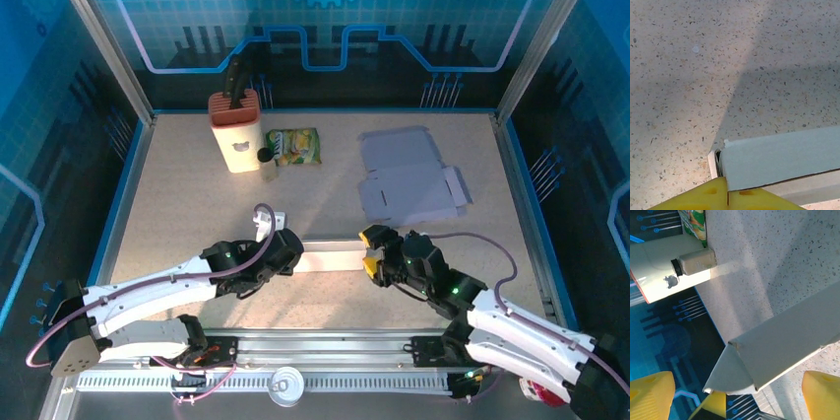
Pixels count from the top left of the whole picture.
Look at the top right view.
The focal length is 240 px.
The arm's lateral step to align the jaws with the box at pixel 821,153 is 4.1 centimetres right.
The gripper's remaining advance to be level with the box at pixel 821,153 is 1.5 centimetres.
